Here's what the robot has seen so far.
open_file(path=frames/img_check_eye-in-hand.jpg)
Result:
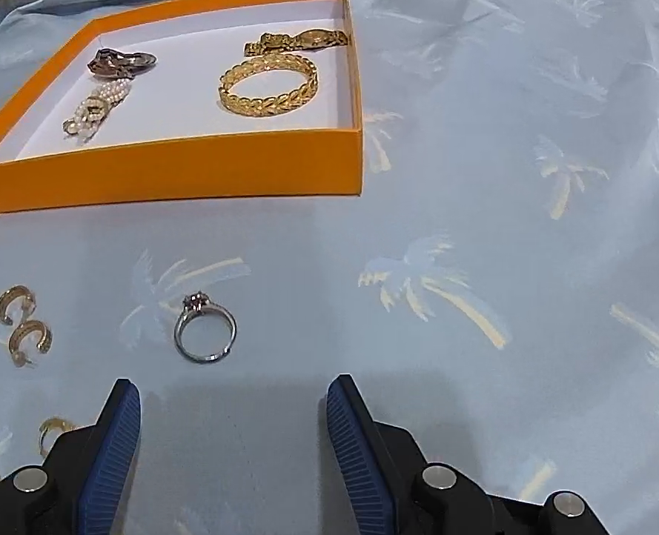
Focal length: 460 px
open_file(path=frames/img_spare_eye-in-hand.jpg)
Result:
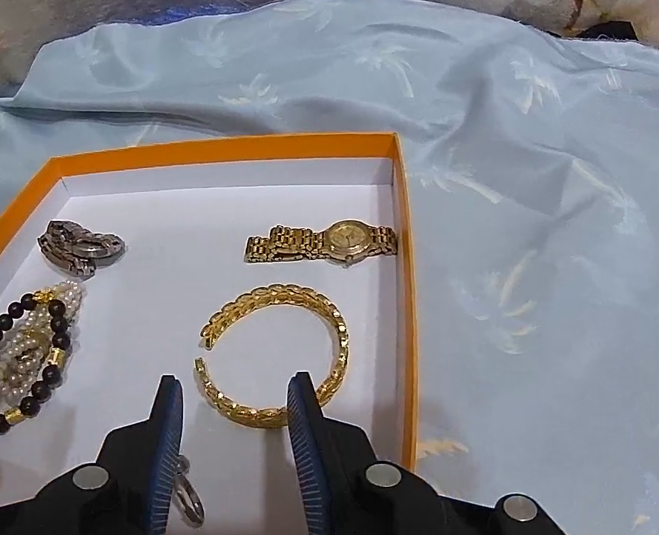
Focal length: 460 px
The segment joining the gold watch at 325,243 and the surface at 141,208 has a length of eleven centimetres.
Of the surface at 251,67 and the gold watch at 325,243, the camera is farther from the surface at 251,67.
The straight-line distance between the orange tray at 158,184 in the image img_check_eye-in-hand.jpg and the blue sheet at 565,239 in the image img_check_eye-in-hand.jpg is seventeen centimetres.
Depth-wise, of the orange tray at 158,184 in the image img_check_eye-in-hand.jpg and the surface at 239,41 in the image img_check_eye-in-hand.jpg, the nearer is the orange tray at 158,184 in the image img_check_eye-in-hand.jpg.
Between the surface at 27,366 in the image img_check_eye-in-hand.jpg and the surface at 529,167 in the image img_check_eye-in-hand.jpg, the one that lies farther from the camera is the surface at 529,167 in the image img_check_eye-in-hand.jpg.
